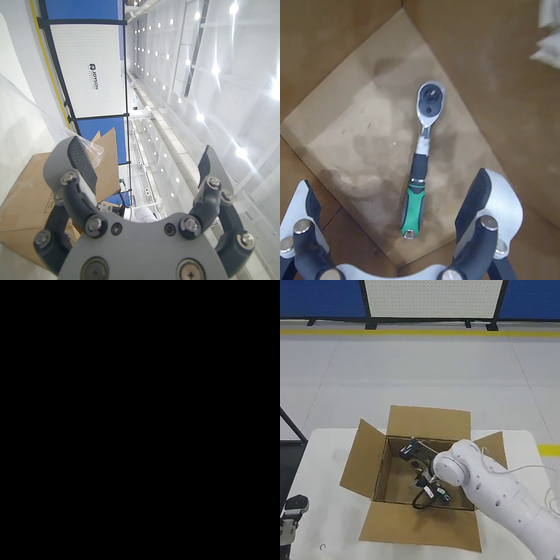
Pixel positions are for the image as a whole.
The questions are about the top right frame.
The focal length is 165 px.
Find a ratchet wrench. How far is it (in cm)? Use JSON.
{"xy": [420, 160], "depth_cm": 19.8}
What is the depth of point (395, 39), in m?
0.176
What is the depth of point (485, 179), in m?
0.095
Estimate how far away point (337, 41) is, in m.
0.149
